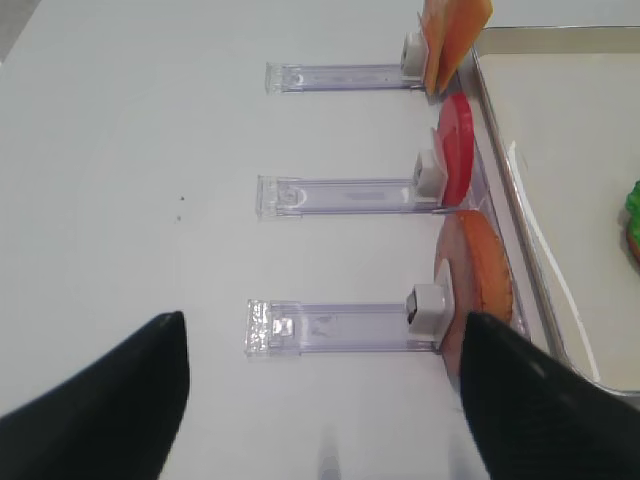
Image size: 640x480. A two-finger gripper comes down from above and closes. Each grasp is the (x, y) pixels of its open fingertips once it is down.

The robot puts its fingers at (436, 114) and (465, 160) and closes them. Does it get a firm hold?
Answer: No

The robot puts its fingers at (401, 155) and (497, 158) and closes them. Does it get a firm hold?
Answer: Yes

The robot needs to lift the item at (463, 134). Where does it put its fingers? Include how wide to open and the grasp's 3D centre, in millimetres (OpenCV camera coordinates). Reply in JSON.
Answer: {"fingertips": [[418, 147], [478, 148]], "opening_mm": 44, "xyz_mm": [94, -52, 362]}

